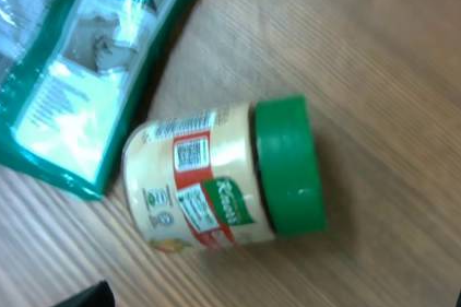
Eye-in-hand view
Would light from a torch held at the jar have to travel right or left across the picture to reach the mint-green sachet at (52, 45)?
left
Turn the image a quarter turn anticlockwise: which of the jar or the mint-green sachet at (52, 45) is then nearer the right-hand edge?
the jar
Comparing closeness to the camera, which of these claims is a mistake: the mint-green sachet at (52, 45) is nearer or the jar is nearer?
the mint-green sachet is nearer
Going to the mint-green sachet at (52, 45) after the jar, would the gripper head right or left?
left
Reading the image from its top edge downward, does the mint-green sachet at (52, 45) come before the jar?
yes
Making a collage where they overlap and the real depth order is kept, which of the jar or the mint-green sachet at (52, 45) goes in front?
the jar
